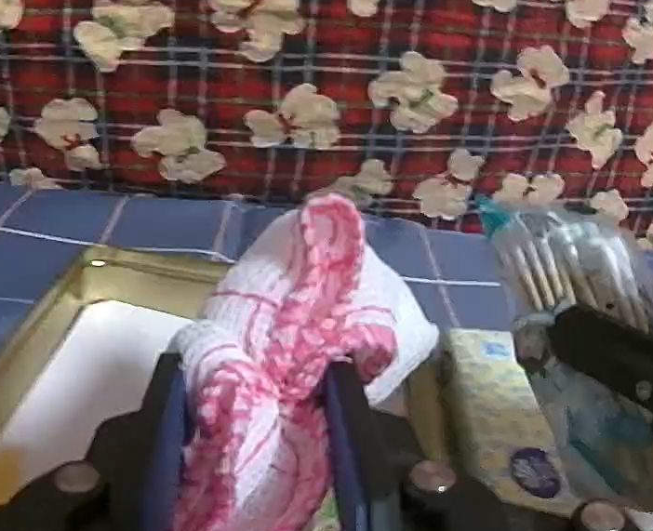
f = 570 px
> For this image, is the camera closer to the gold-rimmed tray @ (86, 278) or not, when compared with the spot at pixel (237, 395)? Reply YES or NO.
NO.
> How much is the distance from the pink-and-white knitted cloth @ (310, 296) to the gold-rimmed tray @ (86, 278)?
About 0.233 meters.
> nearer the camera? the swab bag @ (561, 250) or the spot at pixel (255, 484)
The spot at pixel (255, 484).
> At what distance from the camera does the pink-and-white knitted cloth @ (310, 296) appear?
About 0.116 meters.
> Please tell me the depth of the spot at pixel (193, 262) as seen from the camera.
About 0.320 meters.
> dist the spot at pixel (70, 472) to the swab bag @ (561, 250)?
About 0.147 meters.
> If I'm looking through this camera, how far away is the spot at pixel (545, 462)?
About 0.219 meters.
